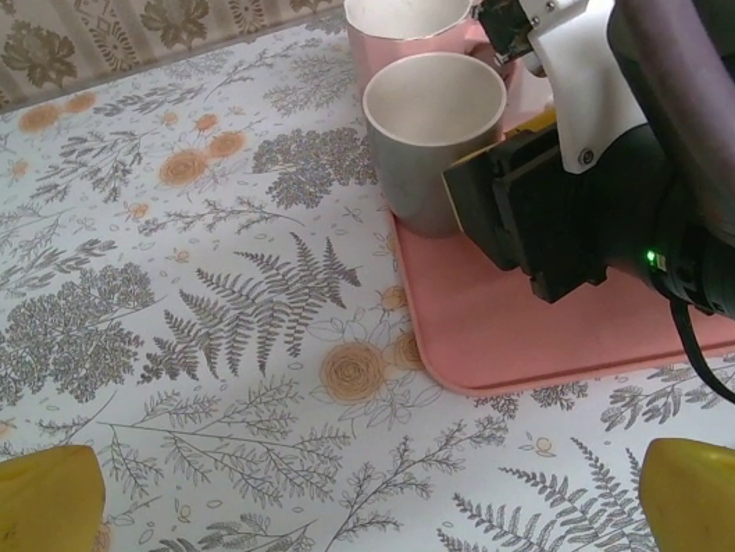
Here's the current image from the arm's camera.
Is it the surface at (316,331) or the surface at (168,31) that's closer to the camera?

the surface at (316,331)

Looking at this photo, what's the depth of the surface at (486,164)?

approximately 9.0 inches

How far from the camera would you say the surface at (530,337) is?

approximately 13.0 inches

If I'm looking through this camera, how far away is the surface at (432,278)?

approximately 14.2 inches

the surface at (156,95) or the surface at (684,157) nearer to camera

the surface at (684,157)

